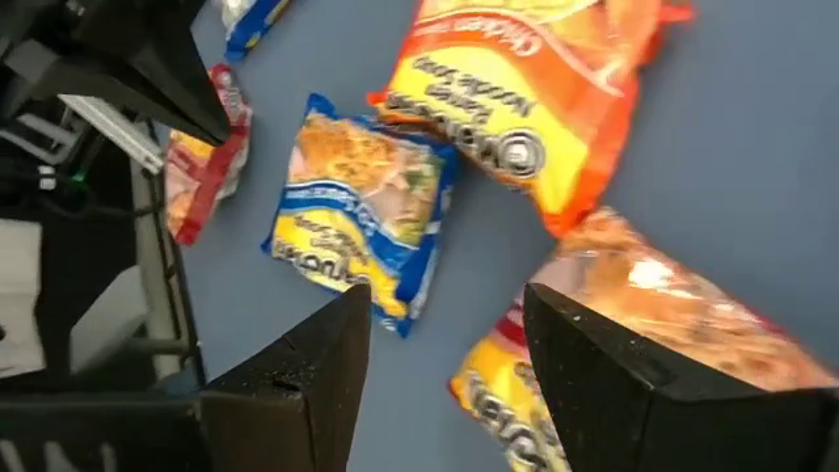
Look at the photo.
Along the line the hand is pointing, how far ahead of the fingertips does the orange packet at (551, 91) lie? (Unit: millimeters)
87 mm
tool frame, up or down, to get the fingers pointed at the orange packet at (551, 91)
up
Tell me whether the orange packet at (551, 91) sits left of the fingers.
no
